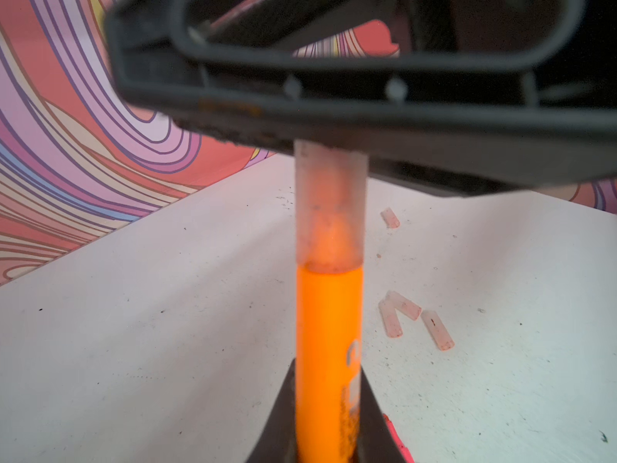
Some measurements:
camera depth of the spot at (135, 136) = 47.3 centimetres
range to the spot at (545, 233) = 37.3 centimetres
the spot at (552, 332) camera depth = 26.3 centimetres
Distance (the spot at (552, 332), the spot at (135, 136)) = 65.5 centimetres
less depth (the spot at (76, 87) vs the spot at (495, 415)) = the spot at (495, 415)
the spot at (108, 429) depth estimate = 24.2 centimetres
